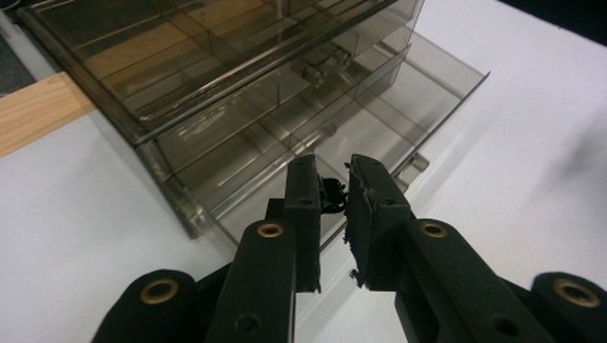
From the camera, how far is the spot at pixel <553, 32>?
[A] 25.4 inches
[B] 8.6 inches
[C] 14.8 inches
C
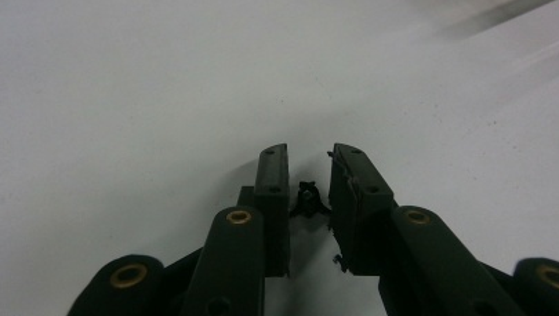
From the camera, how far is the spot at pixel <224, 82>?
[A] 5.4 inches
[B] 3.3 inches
A
